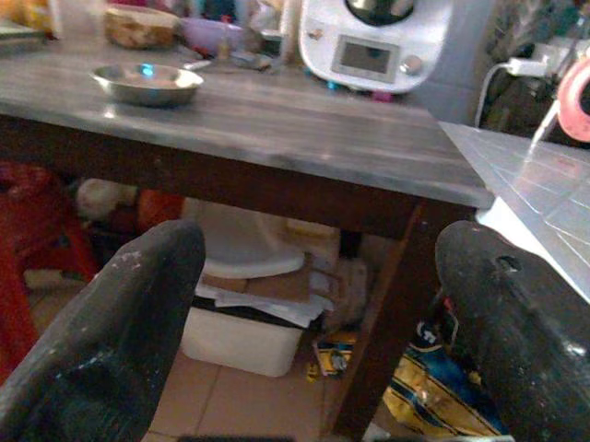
So which is further, pixel (42, 24) or pixel (433, 203)? It would be pixel (42, 24).
Can you estimate how far pixel (114, 19) is from pixel (489, 189)? Estimated: 765 millimetres.
Pixel (489, 189) — depth? I'd estimate 413 millimetres.
What's the range from the camera to pixel (318, 380)? Roughly 967 millimetres.
Pixel (275, 191) — depth? The camera is 441 millimetres from pixel (275, 191).
What's the spatial distance between pixel (42, 24) and pixel (383, 77)? Close to 672 millimetres.
Less than 900 millimetres from the camera: is that where pixel (383, 77) is? Yes
Distance, pixel (275, 191) to pixel (318, 380)? approx 698 millimetres
